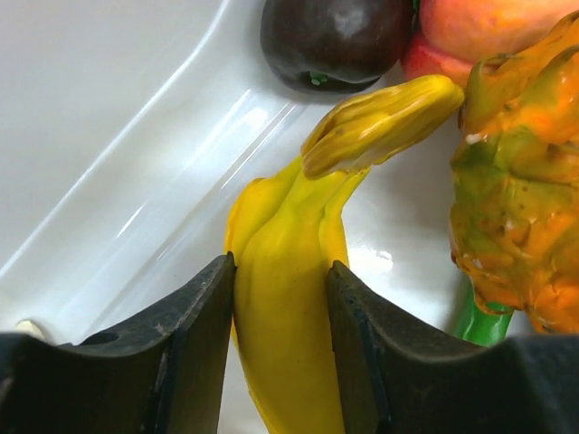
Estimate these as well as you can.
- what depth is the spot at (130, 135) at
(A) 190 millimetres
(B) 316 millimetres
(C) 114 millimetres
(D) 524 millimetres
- A
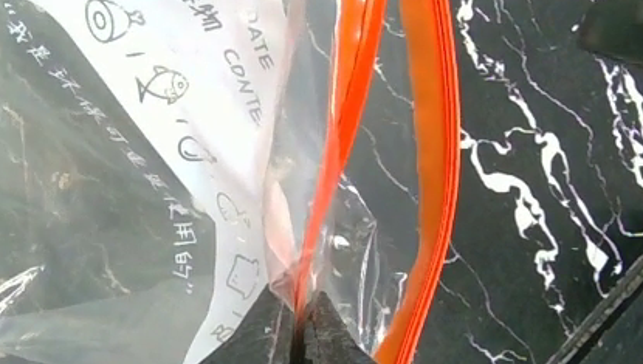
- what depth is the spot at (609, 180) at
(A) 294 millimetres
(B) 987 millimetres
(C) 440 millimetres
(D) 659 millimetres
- C
